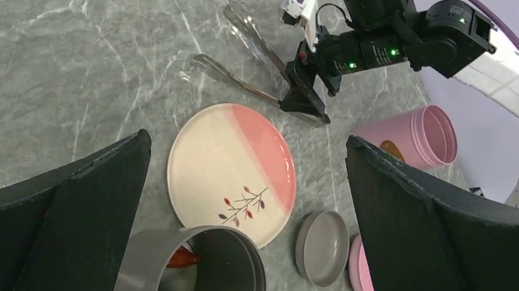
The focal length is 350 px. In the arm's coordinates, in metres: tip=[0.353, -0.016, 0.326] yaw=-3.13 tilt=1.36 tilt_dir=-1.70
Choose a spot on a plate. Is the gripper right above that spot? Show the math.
Plate: pixel (231, 177)
Spot straight below the gripper: (104, 211)
Error right in the picture ≈ 0.159 m
Error up in the picture ≈ 0.059 m
Picture right, in the arm's axes = (cos(yaw), sin(yaw)) = (cos(-3.13), sin(-3.13)) = (-1.000, -0.012)
Picture up, in the arm's axes = (-sin(yaw), cos(yaw)) = (0.012, -1.000)
Move = error right · picture right + error up · picture up = 0.159 · (-1.000, -0.012) + 0.059 · (0.012, -1.000) = (-0.158, -0.061) m
Target = tip + move = (0.353, -0.016) + (-0.158, -0.061) = (0.195, -0.077) m
Length of the move = √((-0.158)² + (-0.061)²) = 0.169 m
Lined up (within 0.02 m)? 0.169 ≥ 0.02, so no
